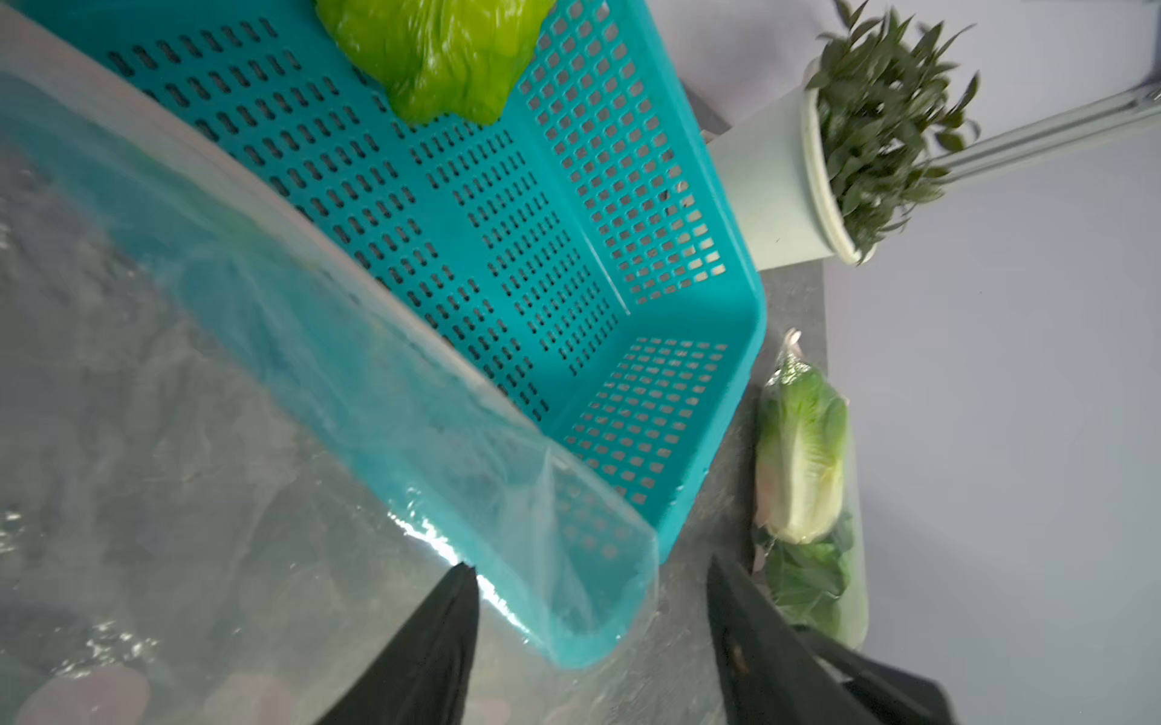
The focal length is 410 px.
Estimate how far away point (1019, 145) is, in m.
0.558
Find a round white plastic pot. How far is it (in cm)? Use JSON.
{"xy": [768, 154], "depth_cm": 34.1}
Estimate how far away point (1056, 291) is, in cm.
53.3
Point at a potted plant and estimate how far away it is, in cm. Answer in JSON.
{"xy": [828, 170], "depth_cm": 31.5}
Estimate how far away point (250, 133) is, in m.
0.192
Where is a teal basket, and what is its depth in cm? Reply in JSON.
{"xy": [550, 230], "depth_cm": 31.1}
